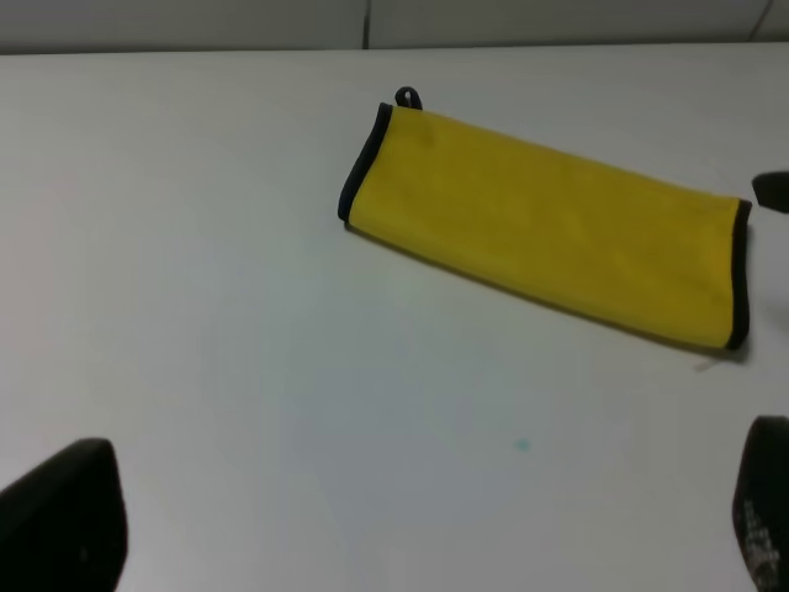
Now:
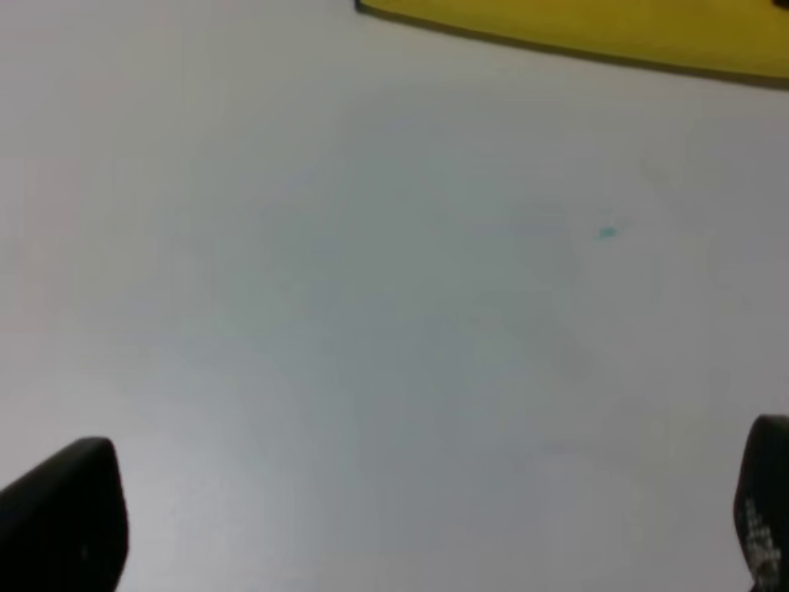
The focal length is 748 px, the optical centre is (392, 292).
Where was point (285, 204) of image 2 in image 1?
[268, 392]
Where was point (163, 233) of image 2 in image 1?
[155, 402]
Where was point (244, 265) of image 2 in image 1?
[223, 444]
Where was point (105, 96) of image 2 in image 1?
[124, 266]
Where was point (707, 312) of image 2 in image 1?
[612, 554]
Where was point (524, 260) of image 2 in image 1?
[466, 480]
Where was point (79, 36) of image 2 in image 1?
[109, 206]
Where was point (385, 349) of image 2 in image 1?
[336, 545]
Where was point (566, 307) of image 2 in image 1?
[497, 530]
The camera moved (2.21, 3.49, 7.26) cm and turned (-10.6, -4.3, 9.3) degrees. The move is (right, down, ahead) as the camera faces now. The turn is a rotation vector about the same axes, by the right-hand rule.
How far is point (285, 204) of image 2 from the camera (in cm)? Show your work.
In image 1: (268, 392)
Lens distortion: small
Without the rotation = (268, 392) rotated by (10.6, 4.3, -9.3) degrees = (332, 267)
Shift in y = 267 - 204 = 63 px
Pixels from centre = 267 - 292 = -25 px
Depth = (focal length × move down - pixels from centre × move ahead) / shift = (748 × 3.49 - (-25) × 7.26) / 63 = (2610.52 - (-181.5)) / 63 = 2792.02 / 63 = 44.3 cm
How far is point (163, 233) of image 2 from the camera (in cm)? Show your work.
In image 1: (155, 402)
Lens distortion: small
Without the rotation = (155, 402) rotated by (10.6, 4.3, -9.3) degrees = (227, 294)
Shift in x = 227 - 163 = 64 px
Pixels from centre = 227 - 392 = -165 px
Depth = (focal length × move right - pixels from centre × move ahead) / shift = (748 × 2.21 - (-165) × 7.26) / 64 = (1653.08 - (-1197.9)) / 64 = 2850.98 / 64 = 44.5 cm
